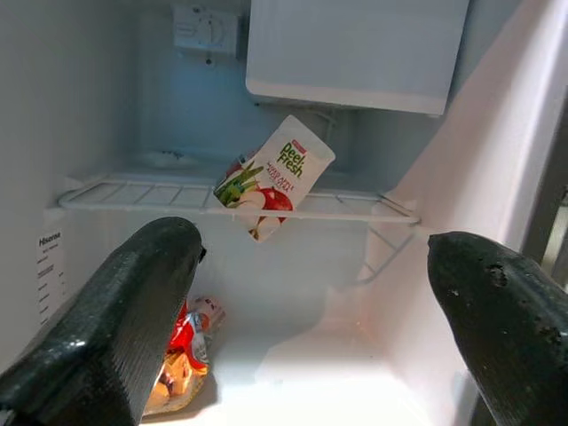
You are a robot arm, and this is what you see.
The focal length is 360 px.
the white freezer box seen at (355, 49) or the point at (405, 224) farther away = point at (405, 224)
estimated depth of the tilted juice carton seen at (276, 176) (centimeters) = 34.9
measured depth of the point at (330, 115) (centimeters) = 53.2
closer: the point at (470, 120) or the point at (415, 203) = point at (470, 120)
